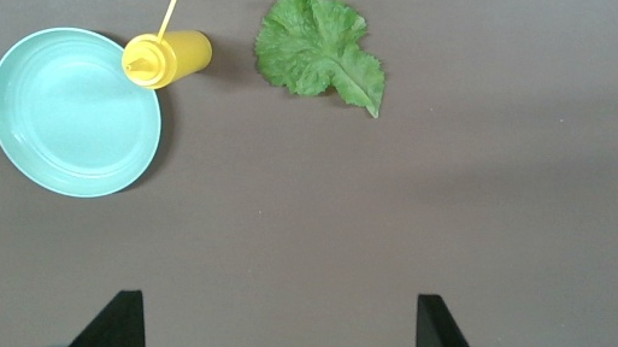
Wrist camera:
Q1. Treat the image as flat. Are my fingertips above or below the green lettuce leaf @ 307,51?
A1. Below

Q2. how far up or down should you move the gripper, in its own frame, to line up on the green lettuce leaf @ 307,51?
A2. 11.1 cm up

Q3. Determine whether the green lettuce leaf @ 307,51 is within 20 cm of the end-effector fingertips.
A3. Nope

